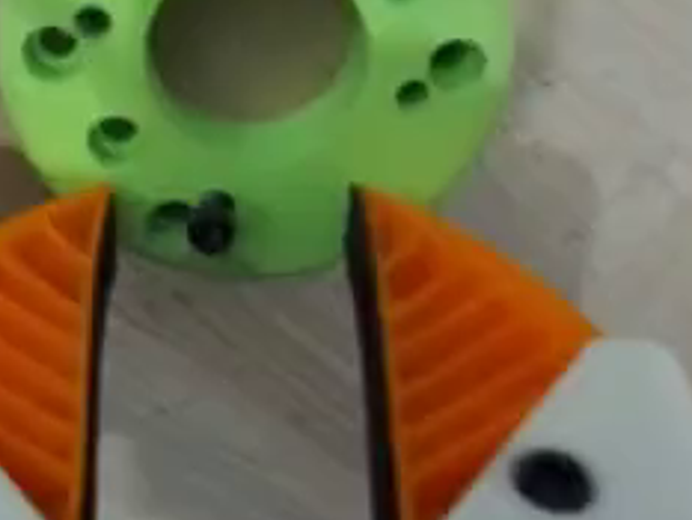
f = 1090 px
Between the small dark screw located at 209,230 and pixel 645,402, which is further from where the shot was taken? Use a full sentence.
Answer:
Of pixel 645,402 and the small dark screw located at 209,230, the one with the larger depth is the small dark screw located at 209,230.
